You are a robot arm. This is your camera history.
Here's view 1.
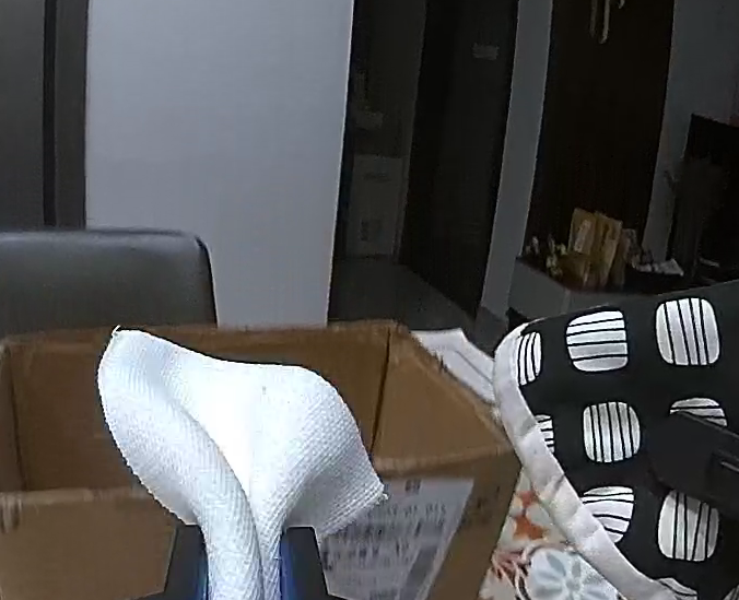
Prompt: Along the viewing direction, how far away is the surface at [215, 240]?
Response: 152 centimeters

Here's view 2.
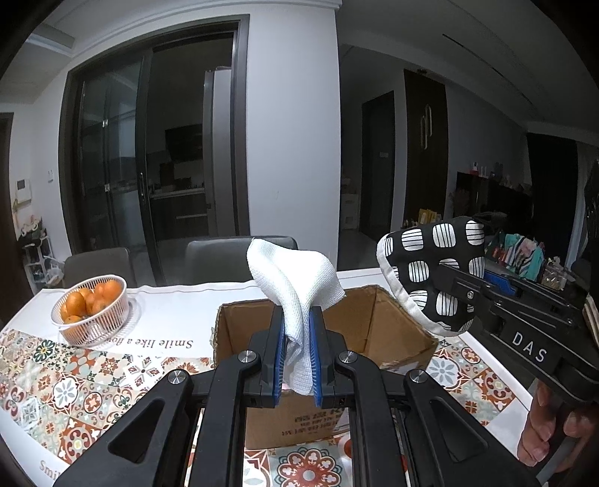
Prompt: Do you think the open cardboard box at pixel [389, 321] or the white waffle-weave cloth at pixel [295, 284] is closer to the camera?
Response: the white waffle-weave cloth

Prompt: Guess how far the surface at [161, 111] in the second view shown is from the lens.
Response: 256 centimeters

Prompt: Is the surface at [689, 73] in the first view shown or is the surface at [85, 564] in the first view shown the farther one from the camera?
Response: the surface at [689, 73] in the first view shown

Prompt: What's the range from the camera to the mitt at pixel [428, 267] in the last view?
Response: 15 centimeters

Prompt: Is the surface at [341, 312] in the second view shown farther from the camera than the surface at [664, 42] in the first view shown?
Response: no

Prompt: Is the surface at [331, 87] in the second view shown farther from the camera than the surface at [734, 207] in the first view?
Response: no

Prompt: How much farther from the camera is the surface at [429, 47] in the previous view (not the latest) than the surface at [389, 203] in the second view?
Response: 80 centimeters

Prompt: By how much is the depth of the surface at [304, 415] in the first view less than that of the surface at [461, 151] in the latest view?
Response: 206 centimeters

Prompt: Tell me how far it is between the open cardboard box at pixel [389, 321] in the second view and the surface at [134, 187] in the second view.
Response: 169 centimeters

